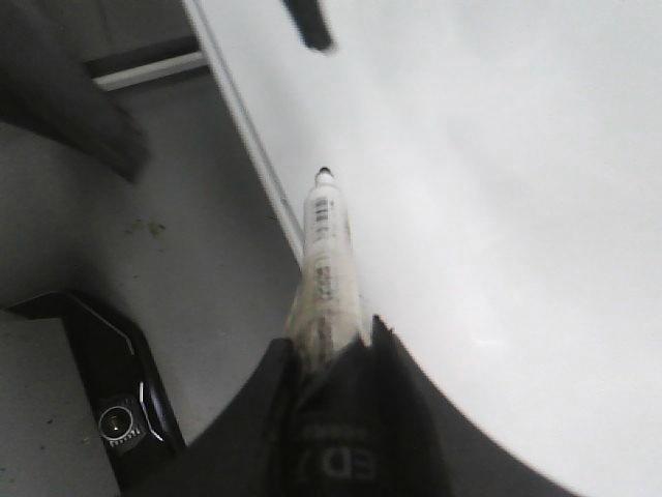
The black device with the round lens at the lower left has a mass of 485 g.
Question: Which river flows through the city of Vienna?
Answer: The Danube flows through the city of Vienna.

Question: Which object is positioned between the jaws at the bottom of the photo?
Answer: The white marker

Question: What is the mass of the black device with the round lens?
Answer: 485 g

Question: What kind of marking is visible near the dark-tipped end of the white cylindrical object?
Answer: Dark printed bars, like a barcode

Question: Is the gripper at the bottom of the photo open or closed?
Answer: The gripper is closed around the object that it is holding.

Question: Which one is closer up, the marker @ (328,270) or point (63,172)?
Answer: marker @ (328,270)

